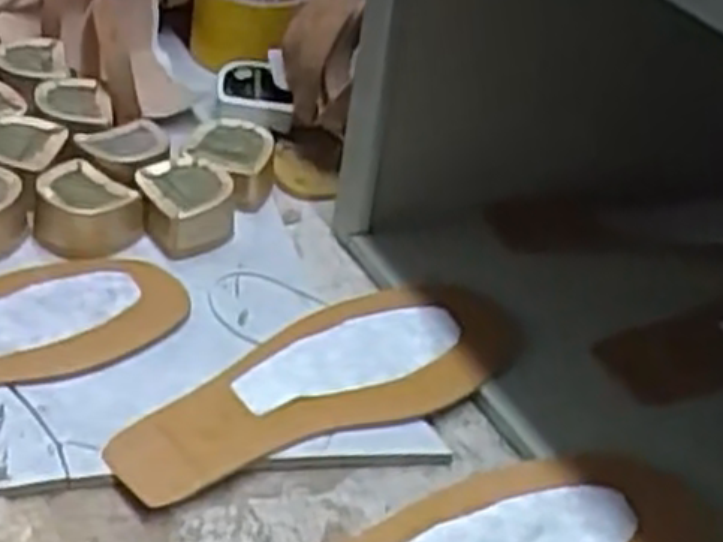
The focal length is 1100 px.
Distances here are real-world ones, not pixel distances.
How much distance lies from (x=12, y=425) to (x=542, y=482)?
0.741 ft

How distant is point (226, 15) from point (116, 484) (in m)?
0.40

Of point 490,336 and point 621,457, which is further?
point 490,336

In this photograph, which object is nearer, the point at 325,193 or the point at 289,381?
the point at 289,381

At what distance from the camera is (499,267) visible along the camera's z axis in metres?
0.60

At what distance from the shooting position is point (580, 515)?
1.494ft

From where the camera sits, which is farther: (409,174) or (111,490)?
(409,174)

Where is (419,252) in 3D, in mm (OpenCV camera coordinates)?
(31, -10, 590)

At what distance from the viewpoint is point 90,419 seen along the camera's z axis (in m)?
0.47

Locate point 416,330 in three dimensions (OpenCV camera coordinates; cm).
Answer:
(2.6, 2.9, 53.5)

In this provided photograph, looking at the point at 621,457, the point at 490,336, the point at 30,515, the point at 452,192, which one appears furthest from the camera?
the point at 452,192

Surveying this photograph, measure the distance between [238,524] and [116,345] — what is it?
0.11 meters

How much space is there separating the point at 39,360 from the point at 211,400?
3.18 inches

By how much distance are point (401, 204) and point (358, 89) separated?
7.1 cm

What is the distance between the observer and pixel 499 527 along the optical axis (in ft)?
1.48

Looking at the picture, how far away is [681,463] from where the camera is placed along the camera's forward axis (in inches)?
19.21

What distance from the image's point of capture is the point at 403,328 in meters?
0.53

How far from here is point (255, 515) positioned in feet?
1.48

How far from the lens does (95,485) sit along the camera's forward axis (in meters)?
0.44

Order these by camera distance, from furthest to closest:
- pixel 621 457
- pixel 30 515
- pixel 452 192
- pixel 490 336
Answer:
pixel 452 192, pixel 490 336, pixel 621 457, pixel 30 515

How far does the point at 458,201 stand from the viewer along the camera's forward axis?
0.62m

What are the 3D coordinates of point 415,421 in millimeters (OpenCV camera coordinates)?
(24, 67, 493)

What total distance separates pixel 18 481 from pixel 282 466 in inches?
4.34
